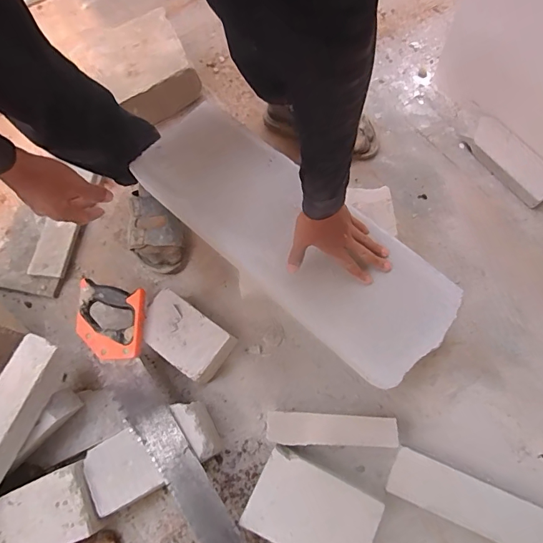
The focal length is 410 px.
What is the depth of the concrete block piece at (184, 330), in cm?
73.8
